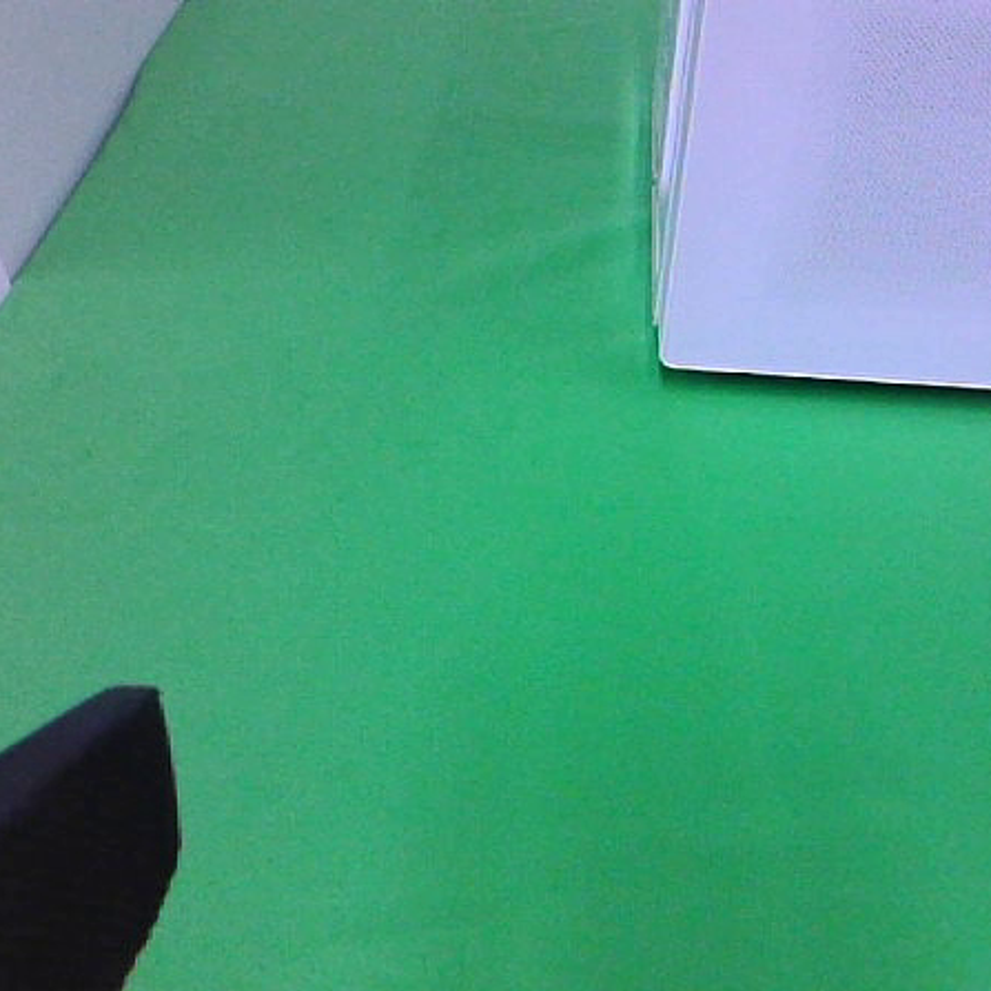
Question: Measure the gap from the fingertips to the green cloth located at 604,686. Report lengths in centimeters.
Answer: 27.9

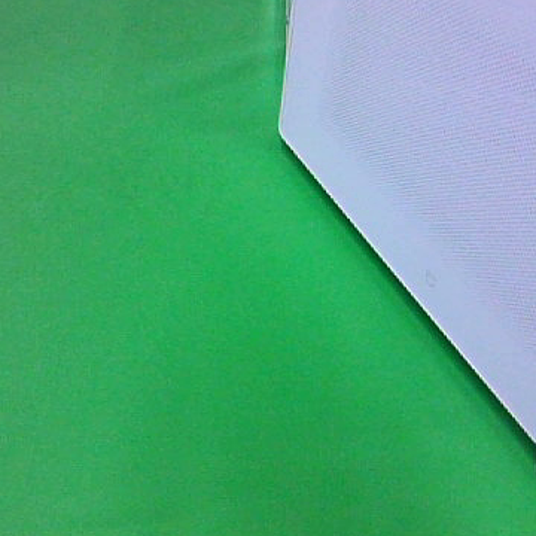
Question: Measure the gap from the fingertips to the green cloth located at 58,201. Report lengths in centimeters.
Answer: 37.3

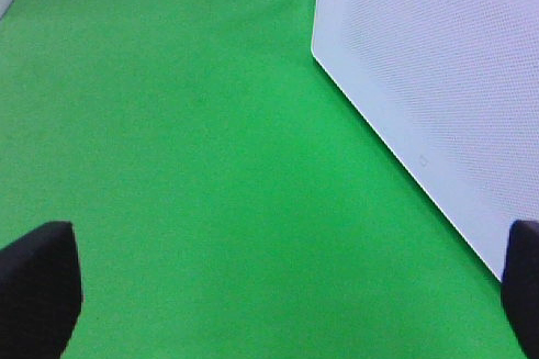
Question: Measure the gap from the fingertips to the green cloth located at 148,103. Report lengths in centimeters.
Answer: 37.2

